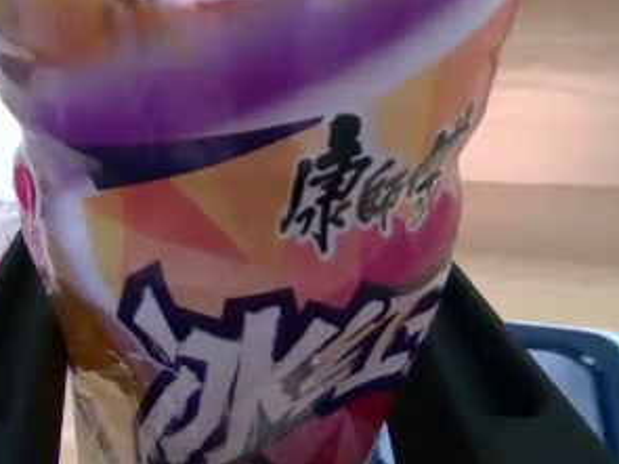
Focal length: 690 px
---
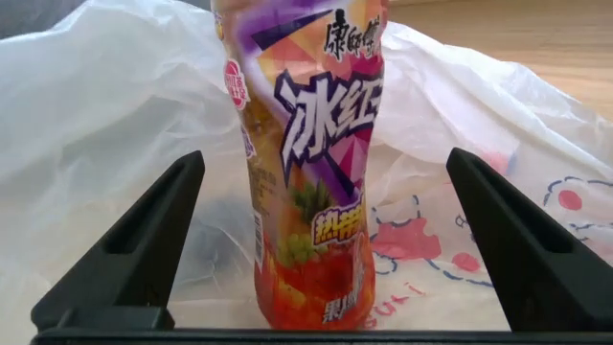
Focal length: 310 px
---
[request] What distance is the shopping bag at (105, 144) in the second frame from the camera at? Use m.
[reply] It's roughly 0.147 m from the lens.
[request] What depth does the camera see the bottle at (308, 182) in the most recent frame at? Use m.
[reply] I'd estimate 0.114 m.
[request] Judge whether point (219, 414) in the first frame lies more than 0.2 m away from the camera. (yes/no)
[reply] no
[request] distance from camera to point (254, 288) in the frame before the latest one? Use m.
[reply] It's roughly 0.073 m from the lens.
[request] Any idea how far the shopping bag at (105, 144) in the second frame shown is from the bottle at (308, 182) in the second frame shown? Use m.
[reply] approx 0.103 m
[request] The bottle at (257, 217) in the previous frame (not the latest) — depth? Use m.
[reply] Roughly 0.069 m from the viewpoint.
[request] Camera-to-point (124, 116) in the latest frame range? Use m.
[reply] The camera is 0.147 m from point (124, 116) in the latest frame.
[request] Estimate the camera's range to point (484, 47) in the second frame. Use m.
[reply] It's 0.328 m away.
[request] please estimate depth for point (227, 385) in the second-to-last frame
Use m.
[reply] It's 0.080 m away.
